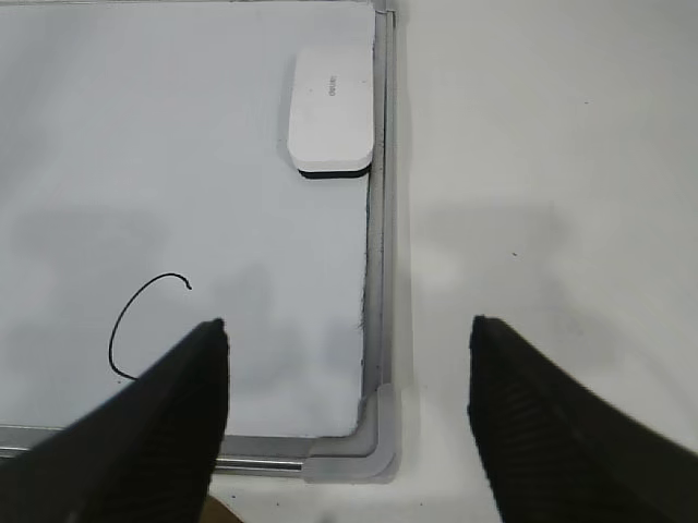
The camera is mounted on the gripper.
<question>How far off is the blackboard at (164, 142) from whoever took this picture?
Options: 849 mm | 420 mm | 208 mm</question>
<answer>420 mm</answer>
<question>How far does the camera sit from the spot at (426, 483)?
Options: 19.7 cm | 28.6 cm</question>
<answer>28.6 cm</answer>
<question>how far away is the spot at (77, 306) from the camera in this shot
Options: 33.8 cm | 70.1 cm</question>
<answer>33.8 cm</answer>
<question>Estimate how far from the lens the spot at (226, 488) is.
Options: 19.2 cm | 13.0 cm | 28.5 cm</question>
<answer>28.5 cm</answer>
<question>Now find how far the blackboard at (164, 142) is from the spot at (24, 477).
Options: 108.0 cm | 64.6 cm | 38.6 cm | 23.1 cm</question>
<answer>38.6 cm</answer>
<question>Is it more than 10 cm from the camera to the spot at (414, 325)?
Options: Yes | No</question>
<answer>Yes</answer>
